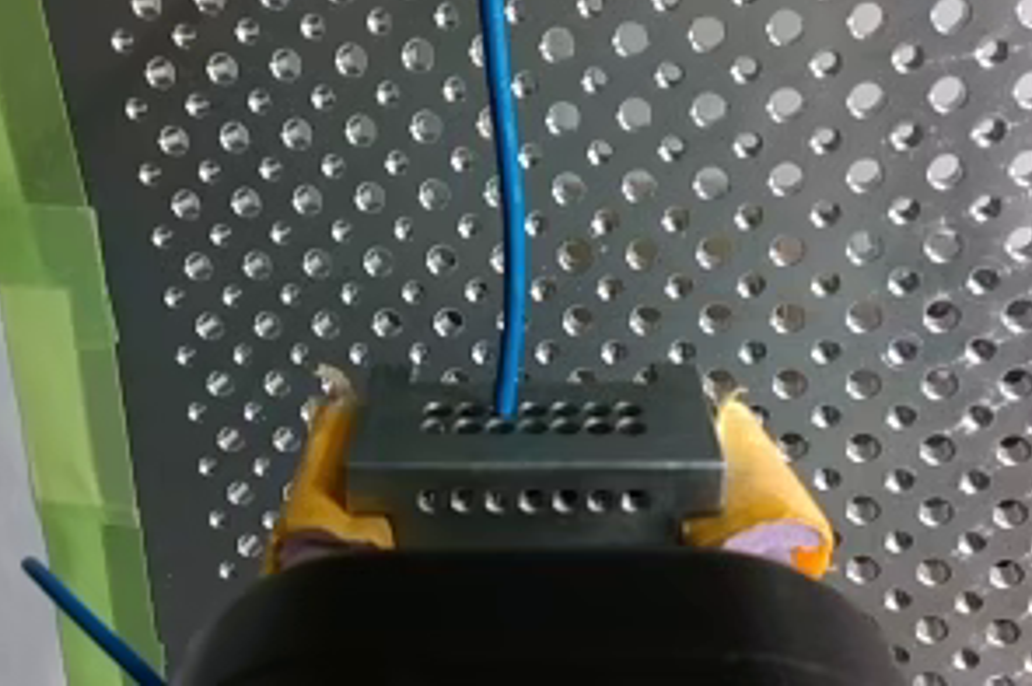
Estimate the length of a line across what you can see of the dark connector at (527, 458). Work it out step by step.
Real size ≈ 4.1 cm
Opposite edges: (348, 458), (722, 458)
Apparent size = 722 - 348 = 374 px
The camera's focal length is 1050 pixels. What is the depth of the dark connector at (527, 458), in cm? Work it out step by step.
Depth = focal length · real size / apparent size = 1050 · 4.1 / 374 = 11.5 cm
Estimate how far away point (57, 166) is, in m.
0.331
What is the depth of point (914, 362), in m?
0.295
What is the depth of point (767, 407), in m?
0.308
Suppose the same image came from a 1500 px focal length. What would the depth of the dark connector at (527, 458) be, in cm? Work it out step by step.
Depth = focal length · real size / apparent size = 1500 · 4.1 / 374 = 16.4 cm
